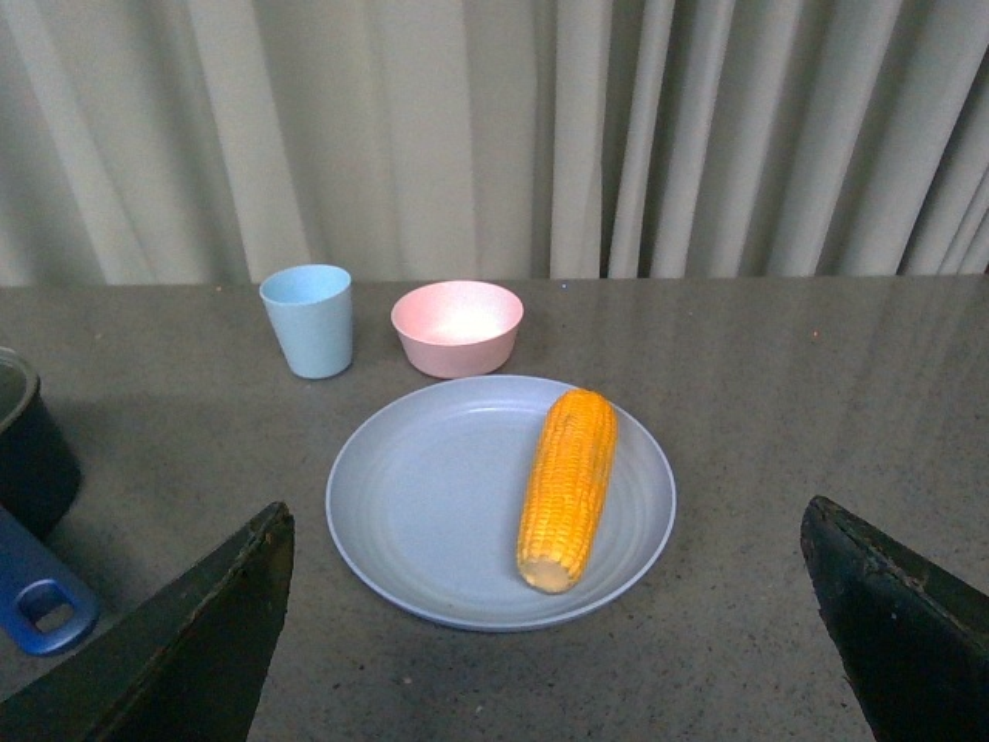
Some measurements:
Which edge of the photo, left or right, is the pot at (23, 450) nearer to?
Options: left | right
left
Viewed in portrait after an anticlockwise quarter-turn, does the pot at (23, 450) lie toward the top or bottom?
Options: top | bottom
bottom
